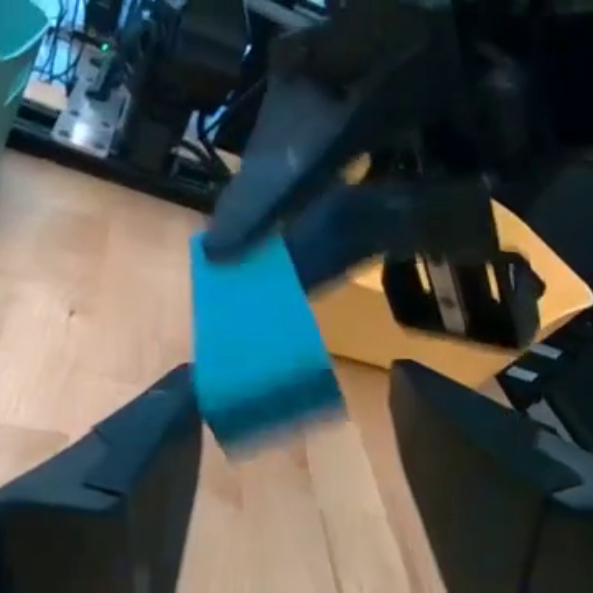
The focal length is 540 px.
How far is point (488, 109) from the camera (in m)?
0.15
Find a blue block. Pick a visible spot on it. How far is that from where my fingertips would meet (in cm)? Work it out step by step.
Where the fingertips would meet: pixel (294, 396), depth ≈ 11.0 cm
Blue block: pixel (264, 379), depth ≈ 9.2 cm
Ahead = object depth - fingertip depth = 9.2 - 11.0 = -1.8 cm
Right of the fingertips ≈ -0.7 cm
Down from the fingertips ≈ -0.6 cm
Total distance = √(ahead² + right² + down²) = √((-1.8)² + (-0.7)² + (-0.6)²) = 2.0 cm
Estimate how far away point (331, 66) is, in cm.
13.3
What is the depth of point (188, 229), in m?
0.47
